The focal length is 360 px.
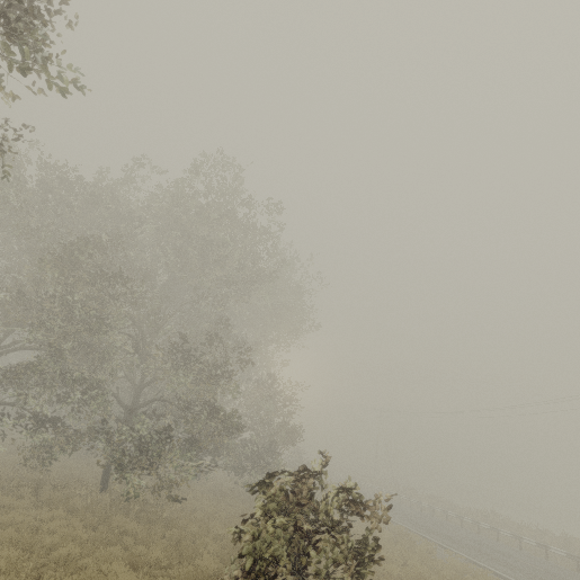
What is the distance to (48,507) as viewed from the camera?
12011 millimetres

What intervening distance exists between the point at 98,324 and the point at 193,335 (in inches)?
329

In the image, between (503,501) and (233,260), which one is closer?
(233,260)

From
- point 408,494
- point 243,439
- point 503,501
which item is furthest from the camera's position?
point 503,501

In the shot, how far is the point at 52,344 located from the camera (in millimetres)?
12992

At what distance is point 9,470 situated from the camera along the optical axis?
647 inches

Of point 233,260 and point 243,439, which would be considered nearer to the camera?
point 233,260

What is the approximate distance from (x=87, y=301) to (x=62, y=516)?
24.4 feet

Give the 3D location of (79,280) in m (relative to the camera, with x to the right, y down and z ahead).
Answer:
(-8.22, -0.33, 13.68)

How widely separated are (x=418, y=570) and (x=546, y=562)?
13879 millimetres

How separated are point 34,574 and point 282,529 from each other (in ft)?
20.1

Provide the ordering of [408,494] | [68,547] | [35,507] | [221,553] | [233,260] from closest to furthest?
1. [68,547]
2. [221,553]
3. [35,507]
4. [233,260]
5. [408,494]

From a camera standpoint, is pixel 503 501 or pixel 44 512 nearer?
pixel 44 512

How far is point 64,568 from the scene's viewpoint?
8.02m

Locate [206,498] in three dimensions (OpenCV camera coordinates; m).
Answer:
(-4.79, 11.89, 19.85)

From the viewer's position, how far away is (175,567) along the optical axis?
363 inches

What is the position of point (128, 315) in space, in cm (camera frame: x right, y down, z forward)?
(-753, 123, 1639)

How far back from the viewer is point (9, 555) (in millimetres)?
7577

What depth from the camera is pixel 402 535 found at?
19244 mm

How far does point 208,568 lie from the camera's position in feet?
31.6

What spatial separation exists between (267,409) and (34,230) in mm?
16748

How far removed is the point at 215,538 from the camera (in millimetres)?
12787
